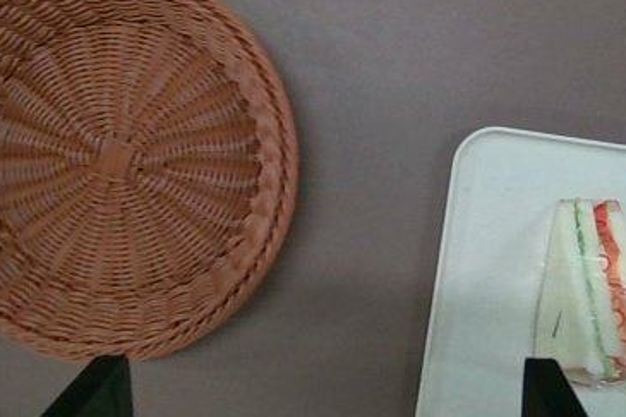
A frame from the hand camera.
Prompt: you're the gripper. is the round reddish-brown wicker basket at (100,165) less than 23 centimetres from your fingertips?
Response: no

